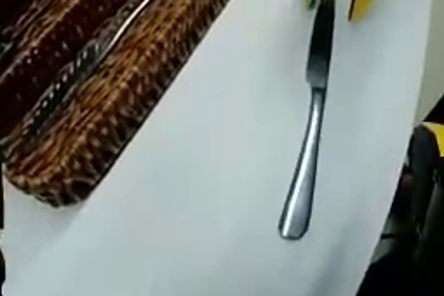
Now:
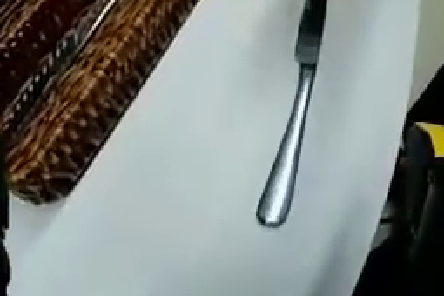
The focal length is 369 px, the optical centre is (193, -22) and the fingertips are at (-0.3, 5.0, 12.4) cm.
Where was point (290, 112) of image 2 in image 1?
[303, 134]
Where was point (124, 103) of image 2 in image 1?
[143, 113]
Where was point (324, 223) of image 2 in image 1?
[325, 239]
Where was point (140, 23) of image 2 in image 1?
[161, 38]
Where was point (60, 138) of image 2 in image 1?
[82, 145]
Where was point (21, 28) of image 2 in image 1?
[45, 37]
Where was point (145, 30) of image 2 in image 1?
[166, 44]
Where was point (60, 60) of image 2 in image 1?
[80, 69]
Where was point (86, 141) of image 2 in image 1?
[106, 149]
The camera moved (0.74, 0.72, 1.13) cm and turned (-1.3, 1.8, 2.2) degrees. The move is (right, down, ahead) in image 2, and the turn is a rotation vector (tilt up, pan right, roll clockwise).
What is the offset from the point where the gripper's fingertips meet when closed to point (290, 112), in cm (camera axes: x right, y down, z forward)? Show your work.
Match in image 1: (303, 134)
Lens distortion: too large to triangulate
Depth ≈ 23.5 cm
Right of the camera ≈ 6.6 cm
Down from the camera ≈ 9.2 cm
Offset = (right, down, depth) − fingertips = (6.6, 9.2, 23.5) − (-0.3, 5.0, 12.4) = (6.9, 4.2, 11.1) cm
Between the fingers? no
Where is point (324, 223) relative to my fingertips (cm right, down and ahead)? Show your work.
Match in image 1: (325, 239)
Lens distortion: too large to triangulate
Depth ≈ 17.5 cm
Right of the camera ≈ 7.9 cm
Down from the camera ≈ 14.7 cm
Offset = (right, down, depth) − fingertips = (7.9, 14.7, 17.5) − (-0.3, 5.0, 12.4) = (8.2, 9.7, 5.1) cm
Between the fingers? no
